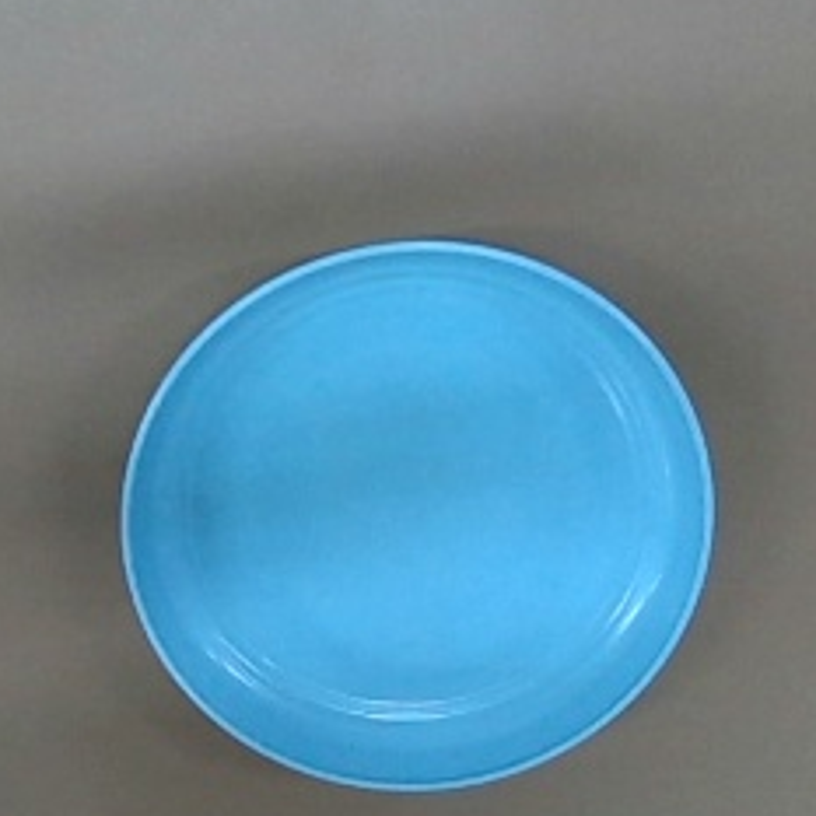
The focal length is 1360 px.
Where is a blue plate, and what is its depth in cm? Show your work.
Location: (422, 492)
Edge pixels: (124, 516), (712, 516)
Size in the image = 712 - 124 = 588 px
True size ≈ 19.7 cm
Distance from the camera = focal length · true size / size in the image = 1360 · 19.7 / 588 = 45.6 cm
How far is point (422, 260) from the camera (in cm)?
44.3
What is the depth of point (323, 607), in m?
0.479
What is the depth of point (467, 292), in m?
0.452
